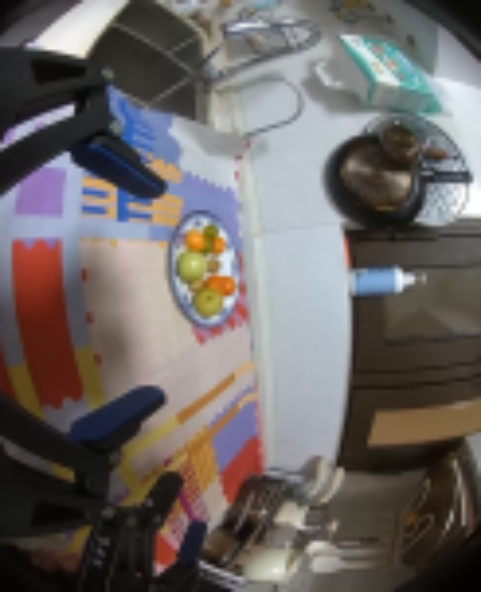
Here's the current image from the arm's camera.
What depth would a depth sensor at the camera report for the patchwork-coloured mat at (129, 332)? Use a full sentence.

In camera coordinates, the patchwork-coloured mat at (129, 332) has a depth of 27.5 cm.

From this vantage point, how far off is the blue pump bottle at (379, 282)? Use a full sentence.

Relative to the camera, the blue pump bottle at (379, 282) sits at a depth of 40.7 cm.

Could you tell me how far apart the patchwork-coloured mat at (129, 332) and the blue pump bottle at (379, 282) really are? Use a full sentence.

distance from the patchwork-coloured mat at (129, 332) to the blue pump bottle at (379, 282) is roughly 47.4 cm

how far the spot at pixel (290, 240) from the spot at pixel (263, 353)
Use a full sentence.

The distance of the spot at pixel (290, 240) from the spot at pixel (263, 353) is about 27.8 cm.

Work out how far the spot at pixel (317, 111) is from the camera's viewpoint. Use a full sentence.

In this image, the depth of the spot at pixel (317, 111) is roughly 40.4 cm.

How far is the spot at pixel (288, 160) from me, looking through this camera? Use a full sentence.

In this image, the depth of the spot at pixel (288, 160) is roughly 46.8 cm.

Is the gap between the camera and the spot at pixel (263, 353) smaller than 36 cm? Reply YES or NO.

NO

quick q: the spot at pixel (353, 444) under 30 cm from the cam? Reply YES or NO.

NO

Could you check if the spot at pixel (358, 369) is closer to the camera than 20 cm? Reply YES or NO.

NO

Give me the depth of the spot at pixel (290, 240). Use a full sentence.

The distance from the camera to the spot at pixel (290, 240) is 49.6 cm.

